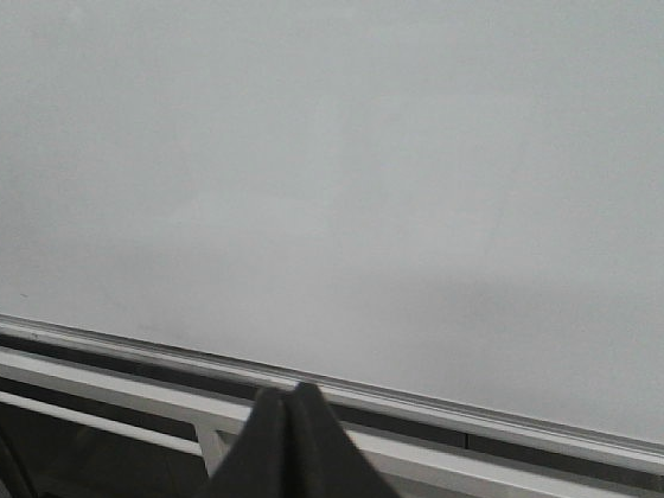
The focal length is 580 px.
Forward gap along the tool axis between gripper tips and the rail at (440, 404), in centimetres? 20.1 cm or so.
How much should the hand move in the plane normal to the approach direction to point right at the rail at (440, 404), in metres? Go 0.093 m right and 0.127 m down.
